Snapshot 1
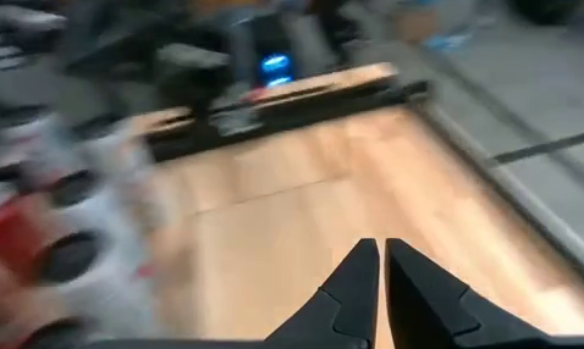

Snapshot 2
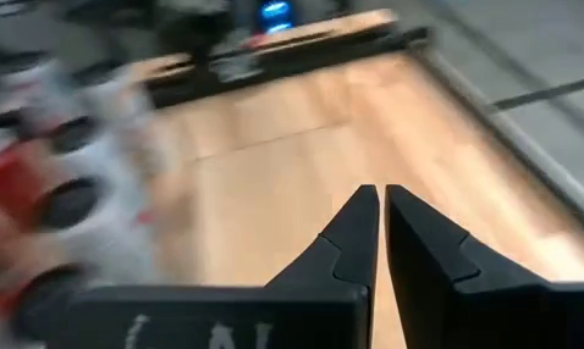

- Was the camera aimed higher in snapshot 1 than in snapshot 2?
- yes
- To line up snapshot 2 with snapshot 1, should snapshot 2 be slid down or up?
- down
